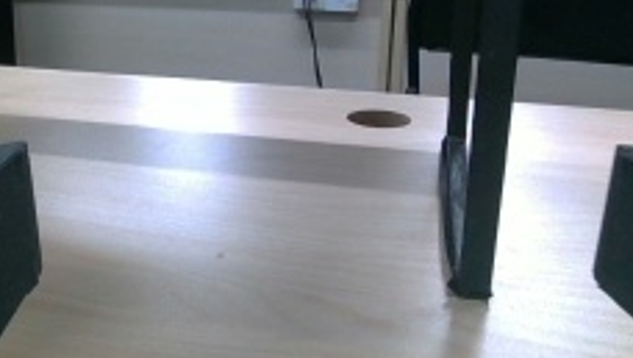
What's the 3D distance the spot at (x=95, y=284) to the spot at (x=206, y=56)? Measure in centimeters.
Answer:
148.5
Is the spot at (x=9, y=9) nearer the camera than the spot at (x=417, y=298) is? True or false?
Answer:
False.
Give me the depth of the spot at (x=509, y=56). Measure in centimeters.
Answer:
27.1
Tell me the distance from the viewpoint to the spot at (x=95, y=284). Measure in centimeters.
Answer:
30.1
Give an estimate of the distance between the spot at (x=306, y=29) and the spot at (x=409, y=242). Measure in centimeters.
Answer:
135.7
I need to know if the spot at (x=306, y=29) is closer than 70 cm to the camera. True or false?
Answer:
False.
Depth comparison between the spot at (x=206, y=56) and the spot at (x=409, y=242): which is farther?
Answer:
spot at (x=206, y=56)
